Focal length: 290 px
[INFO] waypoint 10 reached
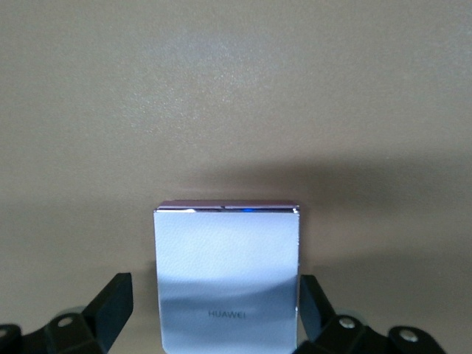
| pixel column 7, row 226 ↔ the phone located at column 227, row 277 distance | 150 millimeters |
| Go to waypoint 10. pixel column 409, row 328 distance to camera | 98 millimeters |
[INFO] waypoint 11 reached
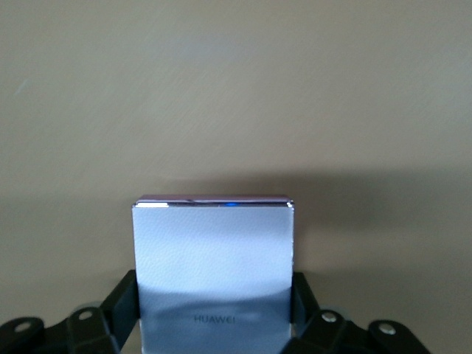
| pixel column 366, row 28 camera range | 141 millimeters |
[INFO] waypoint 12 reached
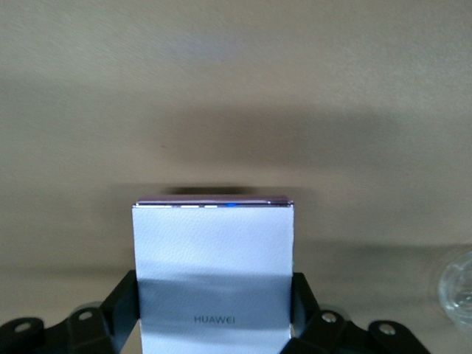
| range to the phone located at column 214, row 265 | 131 millimeters |
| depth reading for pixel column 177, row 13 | 141 millimeters |
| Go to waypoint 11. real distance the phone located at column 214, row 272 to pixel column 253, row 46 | 114 millimeters |
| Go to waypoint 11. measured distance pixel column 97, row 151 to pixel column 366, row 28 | 154 millimeters |
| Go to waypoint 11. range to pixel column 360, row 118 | 145 millimeters |
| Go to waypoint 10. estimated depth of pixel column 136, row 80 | 159 millimeters |
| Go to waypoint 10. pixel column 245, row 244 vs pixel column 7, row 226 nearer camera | Pixel column 245, row 244 |
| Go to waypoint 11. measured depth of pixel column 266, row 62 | 146 millimeters |
